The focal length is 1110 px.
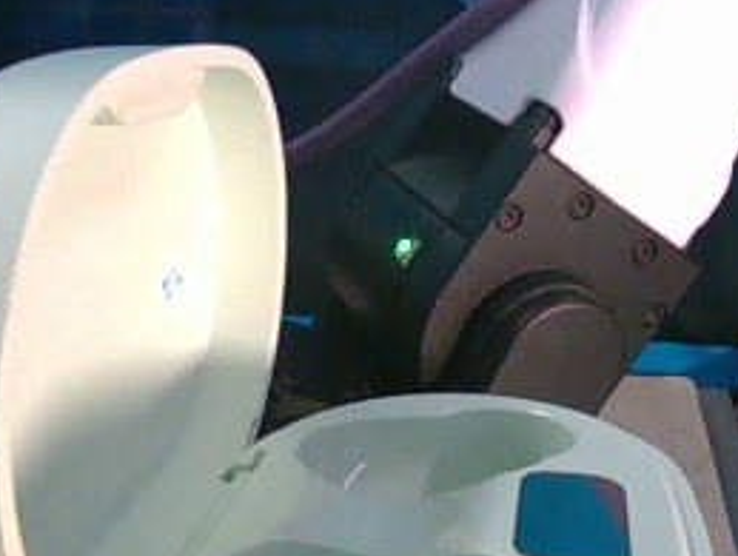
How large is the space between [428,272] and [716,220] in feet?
1.628

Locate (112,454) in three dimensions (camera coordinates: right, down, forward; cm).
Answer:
(-2.0, 1.4, 8.8)

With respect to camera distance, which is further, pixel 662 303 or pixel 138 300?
pixel 662 303

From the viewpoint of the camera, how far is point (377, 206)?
280mm

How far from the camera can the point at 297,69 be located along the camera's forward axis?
704 millimetres

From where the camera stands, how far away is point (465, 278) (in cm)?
23.9

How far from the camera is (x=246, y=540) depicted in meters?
0.079

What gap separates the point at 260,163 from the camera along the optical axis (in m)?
0.105

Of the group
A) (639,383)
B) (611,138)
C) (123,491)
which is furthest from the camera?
(639,383)

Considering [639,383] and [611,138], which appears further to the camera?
[639,383]

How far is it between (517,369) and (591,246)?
0.112ft

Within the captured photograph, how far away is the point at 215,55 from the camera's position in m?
0.088

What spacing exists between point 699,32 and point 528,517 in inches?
7.45

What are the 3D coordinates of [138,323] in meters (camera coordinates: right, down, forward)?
(-0.019, 0.004, 0.095)

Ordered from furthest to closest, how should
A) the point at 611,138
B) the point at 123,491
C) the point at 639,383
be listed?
1. the point at 639,383
2. the point at 611,138
3. the point at 123,491

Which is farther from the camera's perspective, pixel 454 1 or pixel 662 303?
pixel 454 1

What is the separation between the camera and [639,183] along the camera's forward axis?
0.814ft

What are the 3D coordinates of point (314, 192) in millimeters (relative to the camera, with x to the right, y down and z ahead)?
(-35, -57, 734)

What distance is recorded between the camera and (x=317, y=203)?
0.737m

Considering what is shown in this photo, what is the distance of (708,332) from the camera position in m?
0.728

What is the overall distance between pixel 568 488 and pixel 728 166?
18.9 cm

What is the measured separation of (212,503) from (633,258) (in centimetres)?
18.4

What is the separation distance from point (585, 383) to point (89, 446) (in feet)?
0.573
